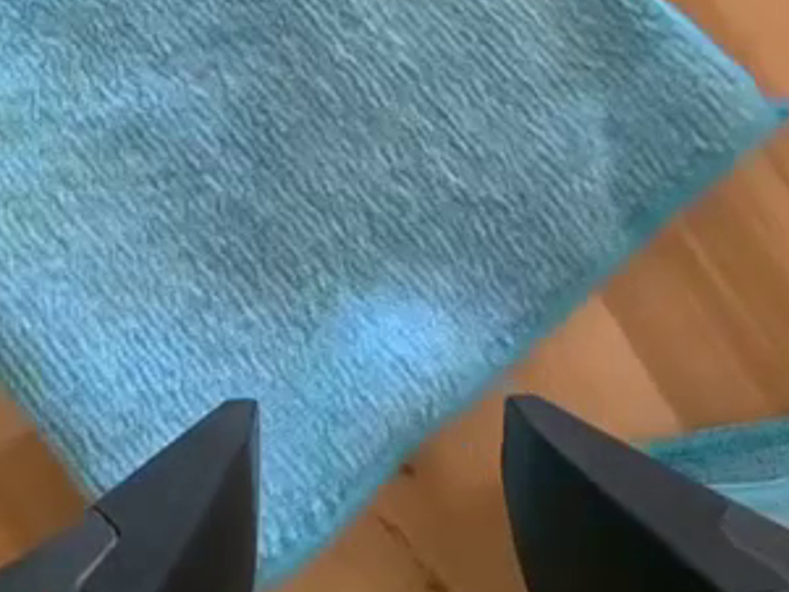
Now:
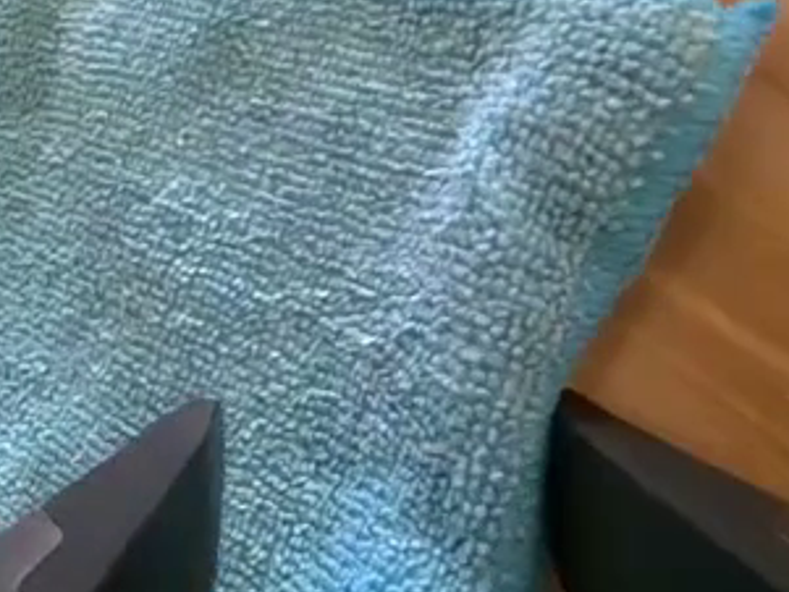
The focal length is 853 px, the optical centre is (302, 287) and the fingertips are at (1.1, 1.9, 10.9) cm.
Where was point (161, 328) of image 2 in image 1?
[303, 84]
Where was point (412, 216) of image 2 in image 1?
[519, 119]
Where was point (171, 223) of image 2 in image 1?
[344, 13]
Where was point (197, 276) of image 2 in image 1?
[347, 62]
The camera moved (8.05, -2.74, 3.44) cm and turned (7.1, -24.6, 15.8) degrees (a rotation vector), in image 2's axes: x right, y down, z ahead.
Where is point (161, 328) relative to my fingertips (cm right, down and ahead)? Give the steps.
Same point in image 1: (303, 84)
Lens distortion: small
Without the rotation = (303, 84) rotated by (-7.1, 24.6, -15.8) degrees = (637, 136)
Disparity in x = 637 − 161 = 476 px
Pixels from centre = 637 − 302 = 335 px
Depth = (focal length × move right − pixels from centre × move ahead) ÷ disparity = (853 × 8.05 − 335 × 3.44) ÷ 476 = (6866.65 − 1152.4) ÷ 476 = 5714.25 ÷ 476 = 12.0 cm
Right of the camera = (x − centre x) × depth ÷ focal length = (161 − 302) × 12.0 ÷ 853 = -2.0 cm
Down from the camera = (y − centre y) × depth ÷ focal length = (328 − 287) × 12.0 ÷ 853 = 0.6 cm
Offset = (right, down, depth) − fingertips = (-2.0, 0.6, 12.0) − (1.1, 1.9, 10.9) = (-3.1, -1.3, 1.1) cm
Between the fingers? maybe
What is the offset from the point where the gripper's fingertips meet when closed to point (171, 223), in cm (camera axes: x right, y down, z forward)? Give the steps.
Same point in image 1: (344, 13)
Lens distortion: small
Without the rotation = (344, 13) rotated by (-7.1, 24.6, -15.8) degrees = (659, 50)
Disparity in x = 659 − 171 = 488 px
Pixels from centre = 659 − 302 = 357 px
Depth = (focal length × move right − pixels from centre × move ahead) ÷ disparity = (853 × 8.05 − 357 × 3.44) ÷ 488 = (6866.65 − 1228.08) ÷ 488 = 5638.57 ÷ 488 = 11.6 cm
Right of the camera = (x − centre x) × depth ÷ focal length = (171 − 302) × 11.6 ÷ 853 = -1.8 cm
Down from the camera = (y − centre y) × depth ÷ focal length = (223 − 287) × 11.6 ÷ 853 = -0.9 cm
Offset = (right, down, depth) − fingertips = (-1.8, -0.9, 11.6) − (1.1, 1.9, 10.9) = (-2.9, -2.8, 0.7) cm
Between the fingers? no
